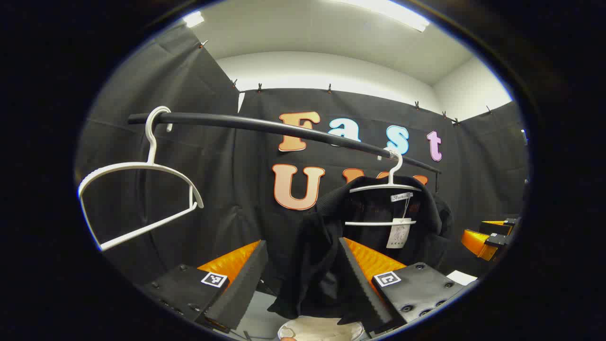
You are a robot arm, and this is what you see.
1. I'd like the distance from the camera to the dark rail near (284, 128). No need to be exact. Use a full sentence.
From the lens, the dark rail near (284, 128) is about 201 millimeters away.
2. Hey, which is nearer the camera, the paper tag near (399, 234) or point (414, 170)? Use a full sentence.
Of the two, the paper tag near (399, 234) and point (414, 170), the one nearest the camera is the paper tag near (399, 234).
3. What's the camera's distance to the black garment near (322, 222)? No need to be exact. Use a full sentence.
The camera depth at the black garment near (322, 222) is 284 millimeters.
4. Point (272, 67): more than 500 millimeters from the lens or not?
yes
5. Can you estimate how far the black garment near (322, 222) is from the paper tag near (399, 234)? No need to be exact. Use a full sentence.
The vector from the paper tag near (399, 234) to the black garment near (322, 222) has a length of 189 millimeters.
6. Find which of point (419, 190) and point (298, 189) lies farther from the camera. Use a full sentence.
Given point (419, 190) and point (298, 189), the farther one from the lens is point (298, 189).
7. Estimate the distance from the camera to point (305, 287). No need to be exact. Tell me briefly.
Point (305, 287) is at a depth of 256 millimeters.
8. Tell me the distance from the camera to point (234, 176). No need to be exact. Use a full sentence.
The distance from the camera to point (234, 176) comes out to 911 millimeters.
